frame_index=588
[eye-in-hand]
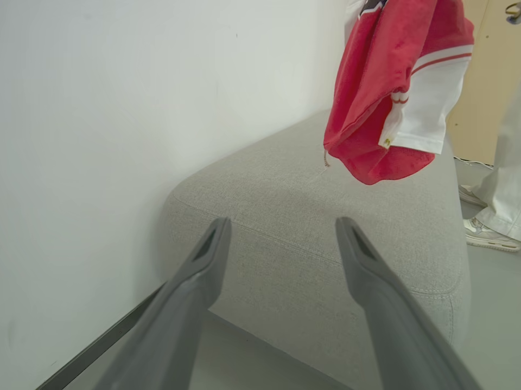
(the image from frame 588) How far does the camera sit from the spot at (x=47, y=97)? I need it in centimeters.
Roughly 37.8 centimetres from the viewpoint.
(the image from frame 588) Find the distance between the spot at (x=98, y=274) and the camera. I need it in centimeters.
Close to 53.5 centimetres.
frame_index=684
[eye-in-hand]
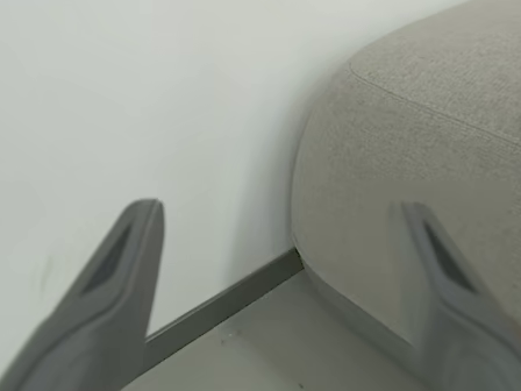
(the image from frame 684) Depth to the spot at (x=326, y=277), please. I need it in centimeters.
The camera is 60.7 centimetres from the spot at (x=326, y=277).
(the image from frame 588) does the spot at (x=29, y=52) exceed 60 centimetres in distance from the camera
No
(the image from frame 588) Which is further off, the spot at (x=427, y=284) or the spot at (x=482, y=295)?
The farther one is the spot at (x=482, y=295).
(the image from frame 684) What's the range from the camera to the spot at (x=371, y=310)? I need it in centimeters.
Its depth is about 56.9 centimetres.
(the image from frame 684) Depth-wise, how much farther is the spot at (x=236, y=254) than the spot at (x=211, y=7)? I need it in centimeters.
19.4 centimetres, approximately.
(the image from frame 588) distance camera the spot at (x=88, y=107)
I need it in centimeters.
Roughly 42.5 centimetres from the viewpoint.
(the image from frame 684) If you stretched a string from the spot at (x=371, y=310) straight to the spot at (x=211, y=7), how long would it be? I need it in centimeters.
Somewhere around 32.5 centimetres.
